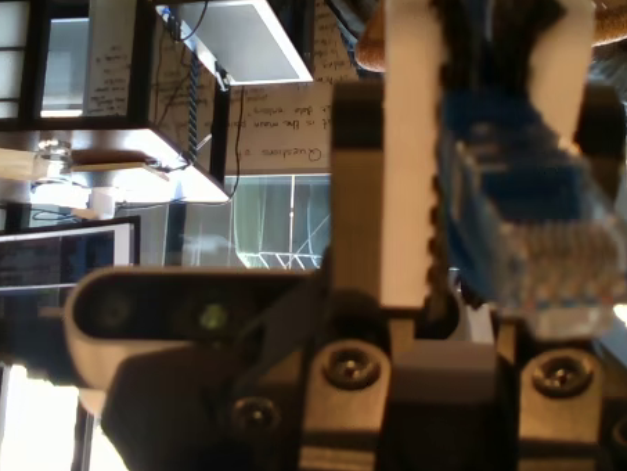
Point (58, 222) lies at roughly 2.43m from the camera.
Of point (175, 222) and point (169, 13), the more remote from the camera is point (175, 222).
Of point (20, 466) and point (82, 168), the one in front from the camera's view is point (82, 168).
The distance between the camera and point (126, 178) comes out to 2.01m.
In camera coordinates, point (50, 33) has a depth of 2.68m.
A string stretched from point (58, 222) to point (175, 222) would measure 0.33m.
